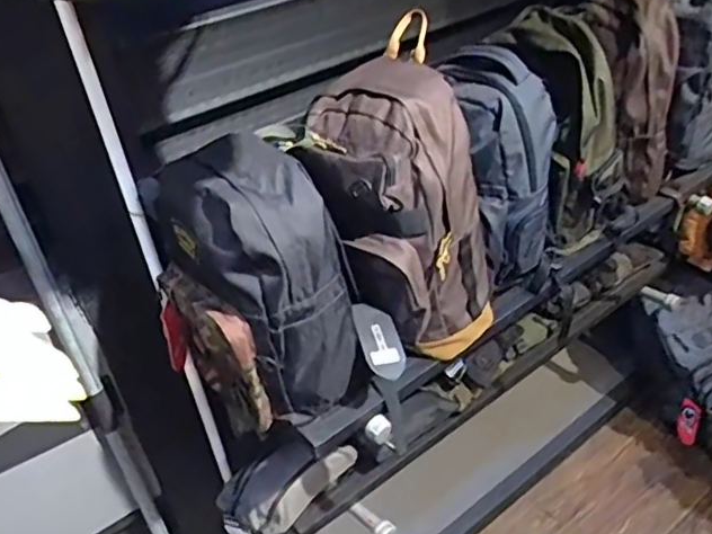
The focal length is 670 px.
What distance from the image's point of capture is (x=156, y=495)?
1.379 meters

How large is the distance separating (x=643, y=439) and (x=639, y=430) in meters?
0.040

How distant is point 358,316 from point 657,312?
3.485ft

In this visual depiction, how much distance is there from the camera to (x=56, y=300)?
108.3 cm

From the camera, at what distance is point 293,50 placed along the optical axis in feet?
3.813

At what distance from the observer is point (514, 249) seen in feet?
3.927

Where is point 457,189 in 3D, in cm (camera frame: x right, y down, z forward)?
(15.3, -11.5, 100.3)

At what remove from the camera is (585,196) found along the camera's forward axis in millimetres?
1268

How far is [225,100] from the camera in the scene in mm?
1170

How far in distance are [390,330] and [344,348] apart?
0.270ft

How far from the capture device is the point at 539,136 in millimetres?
1142

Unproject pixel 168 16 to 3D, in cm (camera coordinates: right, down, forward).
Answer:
(-29.6, -39.5, 106.3)

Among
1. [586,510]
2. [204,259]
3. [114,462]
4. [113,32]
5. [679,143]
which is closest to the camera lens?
[204,259]

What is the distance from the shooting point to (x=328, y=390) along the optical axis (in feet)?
3.397

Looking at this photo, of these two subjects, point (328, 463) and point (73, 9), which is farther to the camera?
point (328, 463)

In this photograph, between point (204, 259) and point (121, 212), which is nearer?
point (204, 259)

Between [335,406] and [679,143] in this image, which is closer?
[335,406]

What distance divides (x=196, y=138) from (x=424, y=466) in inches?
45.50

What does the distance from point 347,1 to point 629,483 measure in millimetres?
1399

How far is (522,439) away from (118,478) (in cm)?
113.9

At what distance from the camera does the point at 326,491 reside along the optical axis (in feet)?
4.267

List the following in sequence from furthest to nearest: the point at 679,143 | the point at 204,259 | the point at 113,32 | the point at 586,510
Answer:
the point at 586,510 → the point at 679,143 → the point at 113,32 → the point at 204,259

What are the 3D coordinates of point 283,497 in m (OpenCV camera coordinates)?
(-0.135, 0.428, 1.249)
